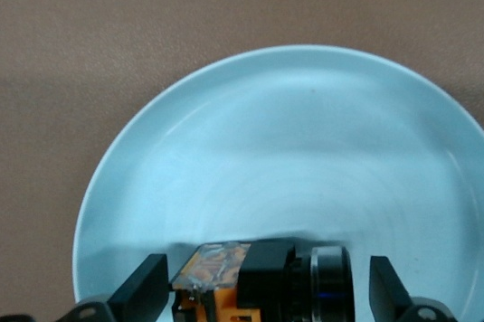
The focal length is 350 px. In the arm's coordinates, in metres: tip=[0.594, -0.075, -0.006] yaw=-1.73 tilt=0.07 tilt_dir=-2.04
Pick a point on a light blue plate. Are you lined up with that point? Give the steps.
Light blue plate: pixel (320, 143)
Spot straight below the gripper: (268, 275)
Offset right in the image ~ 0.024 m
Offset up in the image ~ 0.063 m
Image right, in the arm's axes = (cos(yaw), sin(yaw)) = (cos(-1.73), sin(-1.73)) = (-0.159, -0.987)
Image up, in the arm's axes = (-sin(yaw), cos(yaw)) = (0.987, -0.159)
Move = offset right * image right + offset up * image up = 0.024 * (-0.159, -0.987) + 0.063 * (0.987, -0.159) = (0.058, -0.034) m
Goal = tip + move = (0.594, -0.075) + (0.058, -0.034) = (0.652, -0.109) m
Distance to move = sqrt(0.058**2 + (-0.034)**2) = 0.067 m
Lined up (within 0.02 m)? 0.067 >= 0.02, so no
